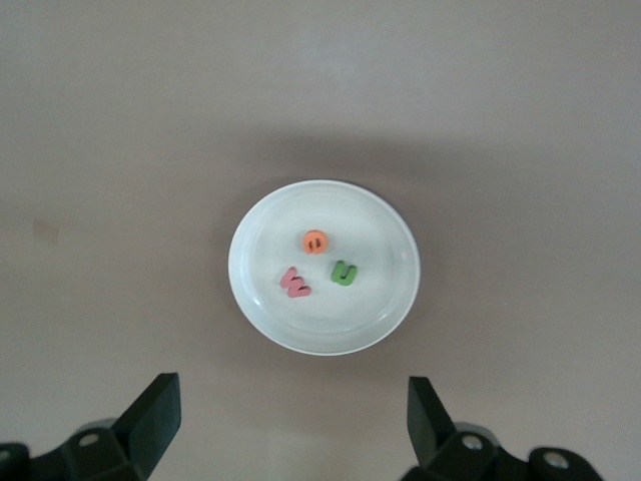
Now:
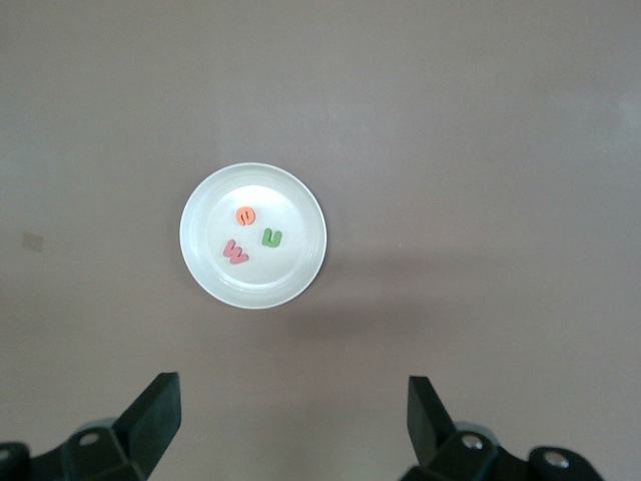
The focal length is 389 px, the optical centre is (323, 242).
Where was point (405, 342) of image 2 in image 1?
[484, 408]
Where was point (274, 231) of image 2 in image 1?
[350, 266]
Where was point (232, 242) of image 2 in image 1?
[293, 270]
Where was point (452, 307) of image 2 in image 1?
[553, 381]
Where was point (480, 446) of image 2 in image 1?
on the gripper
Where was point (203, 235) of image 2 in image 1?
[257, 258]
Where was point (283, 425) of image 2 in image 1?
[325, 466]
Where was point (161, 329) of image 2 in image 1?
[196, 351]
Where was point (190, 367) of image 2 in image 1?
[227, 395]
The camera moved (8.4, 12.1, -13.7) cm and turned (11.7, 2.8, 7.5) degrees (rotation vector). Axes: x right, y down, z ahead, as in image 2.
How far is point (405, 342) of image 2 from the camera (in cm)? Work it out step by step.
Match in image 1: (484, 408)
Lens distortion: small
Corrected for the turn = (484, 408) rotated by (-11.7, -2.8, -7.5) degrees = (506, 482)
Parallax in y = 482 - 342 = 140 px
Pixels from centre = 482 - 242 = 240 px
Depth = (focal length × move down - pixels from centre × move ahead) / parallax = (389 × 12.1 - 240 × (-13.7)) / 140 = (4706.9 - (-3288)) / 140 = 7994.9 / 140 = 57.1 cm
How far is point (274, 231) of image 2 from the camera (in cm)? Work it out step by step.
Match in image 1: (350, 266)
Lens distortion: small
Corrected for the turn = (350, 266) rotated by (-11.7, -2.8, -7.5) degrees = (340, 345)
Parallax in y = 345 - 231 = 114 px
Pixels from centre = 345 - 242 = 103 px
Depth = (focal length × move down - pixels from centre × move ahead) / parallax = (389 × 12.1 - 103 × (-13.7)) / 114 = (4706.9 - (-1411.1)) / 114 = 6118 / 114 = 53.7 cm
